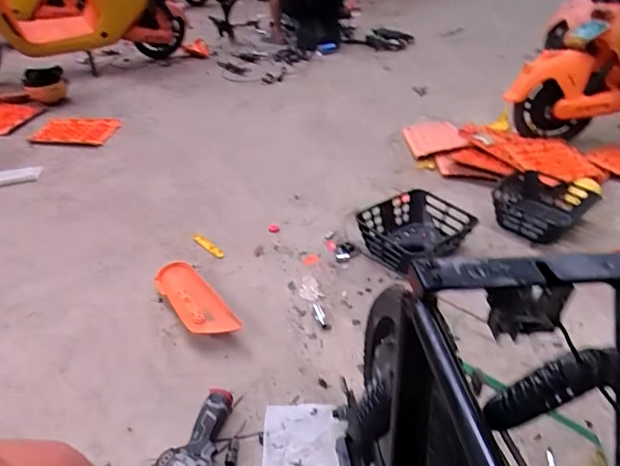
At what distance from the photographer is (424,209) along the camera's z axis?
161.6cm

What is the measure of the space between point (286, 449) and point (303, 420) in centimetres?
6.9

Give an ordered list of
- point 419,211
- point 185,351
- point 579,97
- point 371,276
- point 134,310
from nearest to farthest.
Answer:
point 185,351, point 134,310, point 371,276, point 419,211, point 579,97

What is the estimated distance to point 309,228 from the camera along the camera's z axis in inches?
65.88

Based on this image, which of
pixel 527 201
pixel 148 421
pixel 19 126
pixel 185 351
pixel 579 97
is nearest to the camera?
pixel 148 421

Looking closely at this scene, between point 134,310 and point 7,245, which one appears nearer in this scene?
point 134,310

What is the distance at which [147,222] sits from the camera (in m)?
1.593

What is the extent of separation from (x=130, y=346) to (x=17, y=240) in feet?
1.997

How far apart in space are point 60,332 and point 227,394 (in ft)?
1.687

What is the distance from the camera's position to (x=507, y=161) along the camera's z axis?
2018 mm

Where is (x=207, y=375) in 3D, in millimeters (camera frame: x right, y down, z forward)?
(-237, 331, 1059)

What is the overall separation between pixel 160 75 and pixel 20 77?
709 millimetres

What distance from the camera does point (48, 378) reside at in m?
1.060

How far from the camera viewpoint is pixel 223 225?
1.579 metres

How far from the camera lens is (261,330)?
120.8 centimetres

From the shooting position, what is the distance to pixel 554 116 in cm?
235.9

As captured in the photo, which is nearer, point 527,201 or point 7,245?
point 7,245

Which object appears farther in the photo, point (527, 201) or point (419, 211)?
point (527, 201)

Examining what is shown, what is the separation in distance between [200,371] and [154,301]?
296mm

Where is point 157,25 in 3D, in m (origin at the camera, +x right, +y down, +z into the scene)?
(-0.837, -1.140, 2.508)

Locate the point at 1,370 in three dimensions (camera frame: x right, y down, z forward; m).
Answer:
(-0.734, 0.326, 1.084)

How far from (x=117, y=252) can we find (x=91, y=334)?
12.89 inches

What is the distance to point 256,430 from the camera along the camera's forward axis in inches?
37.76
